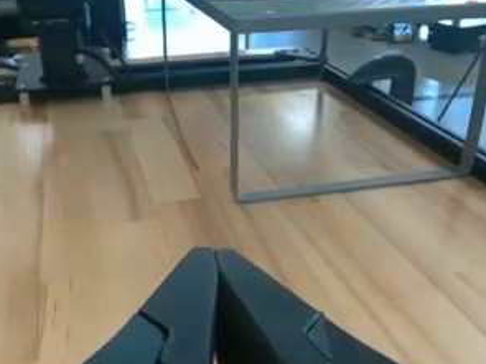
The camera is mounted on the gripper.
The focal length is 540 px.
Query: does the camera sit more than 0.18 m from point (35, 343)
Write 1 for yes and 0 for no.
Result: 1
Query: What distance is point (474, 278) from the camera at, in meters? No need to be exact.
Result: 0.38 m.
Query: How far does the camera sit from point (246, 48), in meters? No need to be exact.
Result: 0.81 m.
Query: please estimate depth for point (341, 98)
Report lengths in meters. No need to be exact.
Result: 0.71 m.
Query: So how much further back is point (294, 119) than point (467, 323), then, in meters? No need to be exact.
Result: 0.30 m.
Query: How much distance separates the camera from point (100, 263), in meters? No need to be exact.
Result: 0.37 m.
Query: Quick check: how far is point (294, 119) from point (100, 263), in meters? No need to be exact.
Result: 0.34 m.
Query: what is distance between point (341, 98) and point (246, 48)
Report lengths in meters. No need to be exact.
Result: 0.19 m.
